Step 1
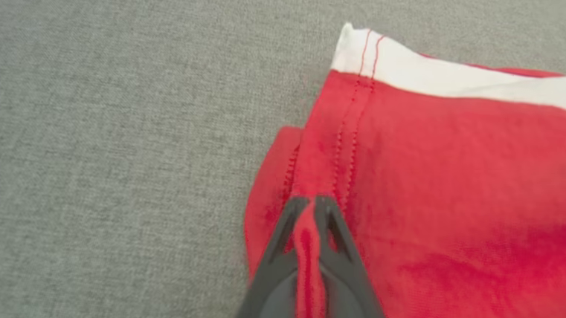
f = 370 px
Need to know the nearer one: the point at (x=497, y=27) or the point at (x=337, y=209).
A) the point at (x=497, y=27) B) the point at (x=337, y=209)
B

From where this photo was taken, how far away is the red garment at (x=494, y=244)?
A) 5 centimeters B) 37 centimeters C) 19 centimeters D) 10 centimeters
D

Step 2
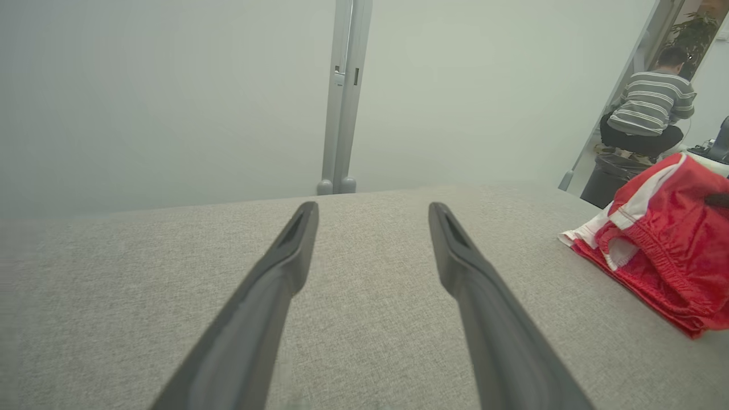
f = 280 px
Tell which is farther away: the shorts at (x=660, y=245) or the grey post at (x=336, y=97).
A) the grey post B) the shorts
A

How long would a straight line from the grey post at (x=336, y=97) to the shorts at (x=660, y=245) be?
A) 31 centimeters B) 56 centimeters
B

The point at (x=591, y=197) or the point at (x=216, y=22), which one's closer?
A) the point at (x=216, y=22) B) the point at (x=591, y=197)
A

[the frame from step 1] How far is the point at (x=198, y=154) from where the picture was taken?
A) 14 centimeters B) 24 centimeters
A

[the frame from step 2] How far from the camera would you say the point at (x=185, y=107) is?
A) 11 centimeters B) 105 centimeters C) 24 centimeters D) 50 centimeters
D

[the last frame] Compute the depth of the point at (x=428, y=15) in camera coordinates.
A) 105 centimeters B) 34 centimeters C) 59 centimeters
C

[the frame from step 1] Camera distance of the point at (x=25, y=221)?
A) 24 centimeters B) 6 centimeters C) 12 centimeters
C

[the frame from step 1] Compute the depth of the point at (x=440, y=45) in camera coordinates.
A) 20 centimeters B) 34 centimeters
A

